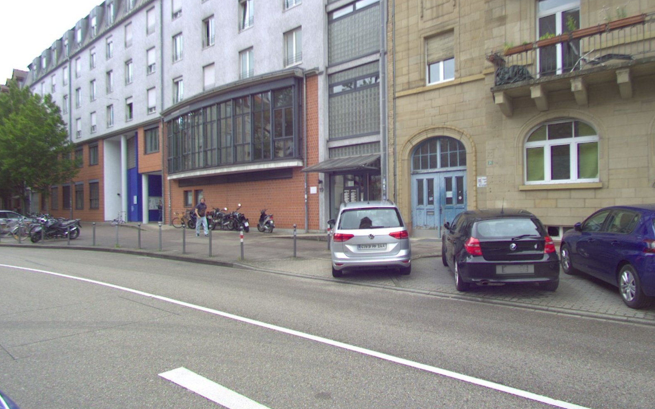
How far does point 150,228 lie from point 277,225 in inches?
427

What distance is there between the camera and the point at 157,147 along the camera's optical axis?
29273 mm

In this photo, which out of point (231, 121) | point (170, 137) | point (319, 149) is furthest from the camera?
point (170, 137)

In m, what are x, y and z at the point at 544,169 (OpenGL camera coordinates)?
(6.59, 1.02, -12.49)

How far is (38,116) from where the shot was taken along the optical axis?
3263cm

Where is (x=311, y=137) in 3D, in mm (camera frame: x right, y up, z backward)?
(-722, 3004, -19008)

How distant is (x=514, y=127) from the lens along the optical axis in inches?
497

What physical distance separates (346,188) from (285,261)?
7052 millimetres

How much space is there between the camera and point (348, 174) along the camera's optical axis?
59.2 feet

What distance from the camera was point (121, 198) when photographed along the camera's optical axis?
3639cm

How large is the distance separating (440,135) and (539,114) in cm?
342

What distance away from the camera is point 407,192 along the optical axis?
15.7 m

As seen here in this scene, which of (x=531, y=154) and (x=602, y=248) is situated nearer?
(x=602, y=248)

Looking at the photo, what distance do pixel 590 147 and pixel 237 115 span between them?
1726 centimetres

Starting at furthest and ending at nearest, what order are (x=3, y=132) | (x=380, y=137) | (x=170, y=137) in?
1. (x=3, y=132)
2. (x=170, y=137)
3. (x=380, y=137)

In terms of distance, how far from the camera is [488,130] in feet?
43.1

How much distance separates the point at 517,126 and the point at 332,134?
28.0 feet

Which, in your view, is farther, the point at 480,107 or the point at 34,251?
the point at 34,251

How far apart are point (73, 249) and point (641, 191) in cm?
2011

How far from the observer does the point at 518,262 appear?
21.8 ft

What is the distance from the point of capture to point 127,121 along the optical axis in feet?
107

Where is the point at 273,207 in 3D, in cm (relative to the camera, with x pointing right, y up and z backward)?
(-269, -17, -2077)

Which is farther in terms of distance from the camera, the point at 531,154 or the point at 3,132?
the point at 3,132
